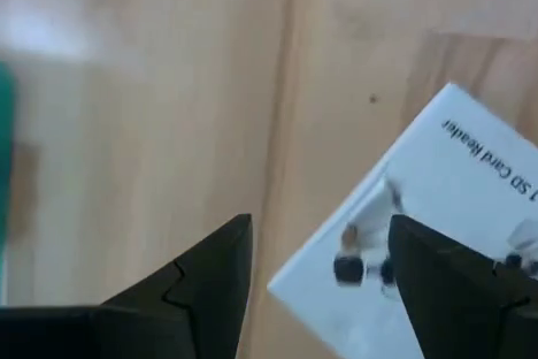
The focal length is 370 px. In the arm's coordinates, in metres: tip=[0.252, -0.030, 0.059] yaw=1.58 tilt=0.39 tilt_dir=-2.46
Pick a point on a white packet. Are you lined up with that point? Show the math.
White packet: pixel (467, 191)
Going straight down, the gripper lands at: (343, 204)
Gap right in the image ≈ 0.050 m
Gap up in the image ≈ 0.007 m
Image right, in the arm's axes = (cos(yaw), sin(yaw)) = (cos(1.58), sin(1.58)) = (-0.009, 1.000)
Image up, in the arm's axes = (-sin(yaw), cos(yaw)) = (-1.000, -0.009)
Move = gap right × image right + gap up × image up = 0.050 × (-0.009, 1.000) + 0.007 × (-1.000, -0.009) = (-0.007, 0.050) m
Goal = tip + move = (0.252, -0.030) + (-0.007, 0.050) = (0.245, 0.020) m
Distance to move = √((-0.007)² + 0.050²) = 0.050 m
Lined up (within 0.02 m)? 0.050 ≥ 0.02, so no
